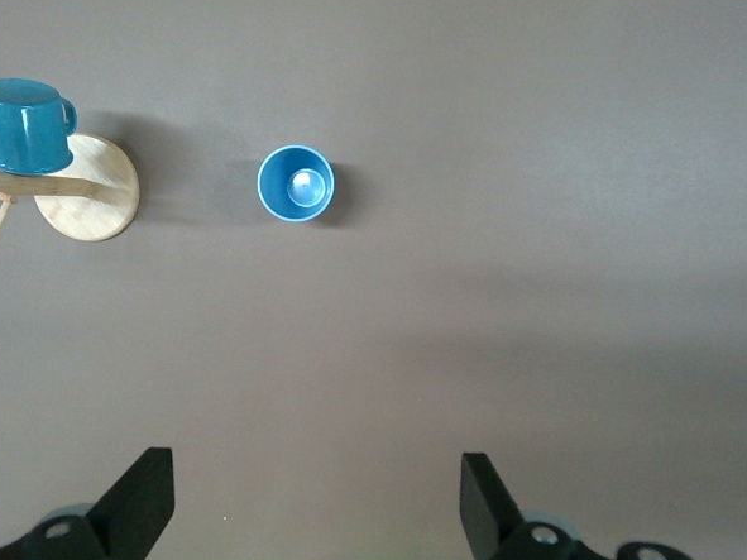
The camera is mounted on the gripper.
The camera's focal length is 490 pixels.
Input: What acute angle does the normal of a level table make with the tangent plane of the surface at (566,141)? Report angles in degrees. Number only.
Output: 90
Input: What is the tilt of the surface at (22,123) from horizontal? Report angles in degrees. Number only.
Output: 41
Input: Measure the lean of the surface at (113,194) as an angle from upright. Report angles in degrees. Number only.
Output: 87
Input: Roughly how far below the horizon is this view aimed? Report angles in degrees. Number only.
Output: 81
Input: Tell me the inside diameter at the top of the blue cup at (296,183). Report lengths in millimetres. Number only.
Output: 71
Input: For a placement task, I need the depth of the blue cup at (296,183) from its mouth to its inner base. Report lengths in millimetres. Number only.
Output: 84
